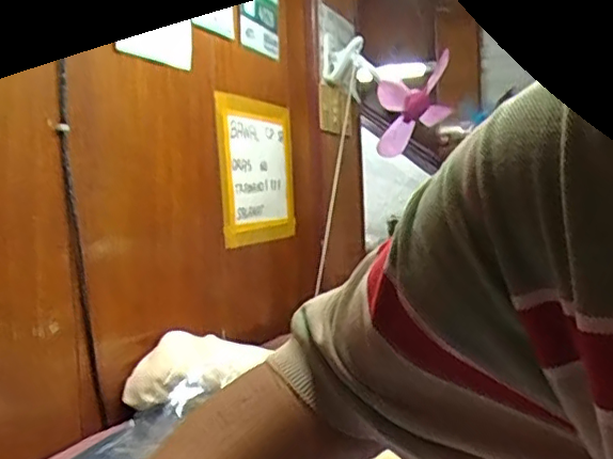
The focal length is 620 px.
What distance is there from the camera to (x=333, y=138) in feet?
5.465

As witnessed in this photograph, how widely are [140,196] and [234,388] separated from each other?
28.22 inches

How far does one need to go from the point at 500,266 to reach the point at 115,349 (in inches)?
34.92

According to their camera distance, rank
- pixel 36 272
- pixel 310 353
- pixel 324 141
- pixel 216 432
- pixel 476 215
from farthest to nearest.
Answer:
1. pixel 324 141
2. pixel 36 272
3. pixel 310 353
4. pixel 216 432
5. pixel 476 215

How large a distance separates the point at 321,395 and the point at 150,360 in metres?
0.701

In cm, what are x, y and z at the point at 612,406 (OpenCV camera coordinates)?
(10.3, 6.0, 20.9)

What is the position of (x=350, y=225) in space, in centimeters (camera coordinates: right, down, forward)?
(12.6, -1.1, 177.3)

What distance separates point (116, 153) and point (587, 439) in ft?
2.696

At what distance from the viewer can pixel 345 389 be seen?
0.339 metres

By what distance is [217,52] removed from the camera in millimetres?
1291

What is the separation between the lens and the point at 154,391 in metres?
0.933

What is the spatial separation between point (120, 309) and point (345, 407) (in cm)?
73.3

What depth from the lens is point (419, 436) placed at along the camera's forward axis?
314mm

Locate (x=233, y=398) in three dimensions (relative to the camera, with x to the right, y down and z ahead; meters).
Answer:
(-0.039, 0.089, 0.328)

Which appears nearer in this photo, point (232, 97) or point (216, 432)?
point (216, 432)

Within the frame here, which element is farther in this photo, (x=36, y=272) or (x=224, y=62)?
(x=224, y=62)

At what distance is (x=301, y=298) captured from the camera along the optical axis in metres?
1.611

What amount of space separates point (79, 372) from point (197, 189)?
0.419 meters

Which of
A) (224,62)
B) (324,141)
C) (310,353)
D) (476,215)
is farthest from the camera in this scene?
(324,141)

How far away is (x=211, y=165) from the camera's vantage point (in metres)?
1.265

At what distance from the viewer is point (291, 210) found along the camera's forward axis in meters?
1.613

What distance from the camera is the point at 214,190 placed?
1261 millimetres
